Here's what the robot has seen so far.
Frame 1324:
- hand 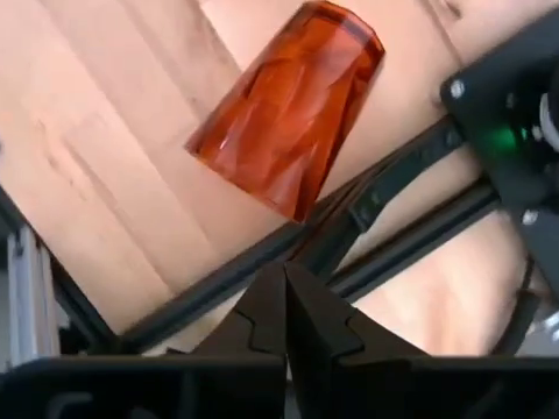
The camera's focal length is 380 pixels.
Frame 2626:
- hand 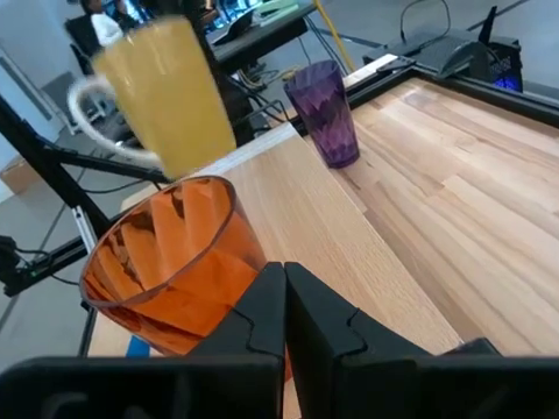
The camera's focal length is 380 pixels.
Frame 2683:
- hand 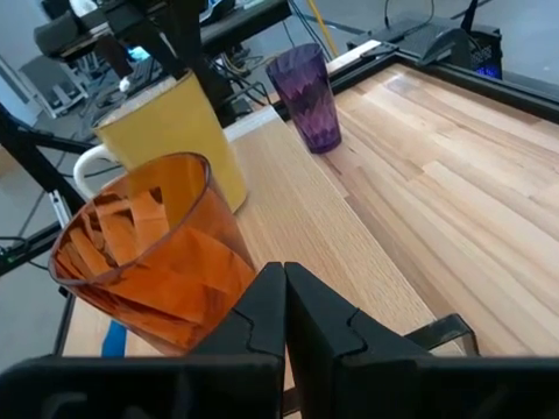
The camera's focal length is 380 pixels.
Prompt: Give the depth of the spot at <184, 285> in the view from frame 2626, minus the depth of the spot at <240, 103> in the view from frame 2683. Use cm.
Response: -62.9 centimeters

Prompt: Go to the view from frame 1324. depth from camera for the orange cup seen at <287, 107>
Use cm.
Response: 20.6 centimeters

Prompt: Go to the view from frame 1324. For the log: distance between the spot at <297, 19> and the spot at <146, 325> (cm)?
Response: 22.4 centimeters

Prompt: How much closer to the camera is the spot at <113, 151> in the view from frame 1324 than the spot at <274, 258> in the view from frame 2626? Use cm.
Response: 5.3 centimeters

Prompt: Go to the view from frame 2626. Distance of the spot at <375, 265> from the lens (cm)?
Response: 26.2 centimeters

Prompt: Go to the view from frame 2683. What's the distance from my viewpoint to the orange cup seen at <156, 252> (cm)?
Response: 14.5 centimeters

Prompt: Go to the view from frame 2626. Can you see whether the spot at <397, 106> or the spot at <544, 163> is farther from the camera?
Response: The spot at <397, 106>

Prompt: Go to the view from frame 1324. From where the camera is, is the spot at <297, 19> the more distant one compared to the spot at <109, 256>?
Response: No

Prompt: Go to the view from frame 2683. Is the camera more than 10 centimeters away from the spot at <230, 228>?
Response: Yes

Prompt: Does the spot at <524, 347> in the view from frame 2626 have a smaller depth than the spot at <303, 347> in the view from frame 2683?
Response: No

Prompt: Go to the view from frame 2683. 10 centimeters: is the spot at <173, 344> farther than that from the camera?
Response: Yes

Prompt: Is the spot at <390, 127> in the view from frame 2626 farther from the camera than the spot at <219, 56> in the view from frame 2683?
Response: No

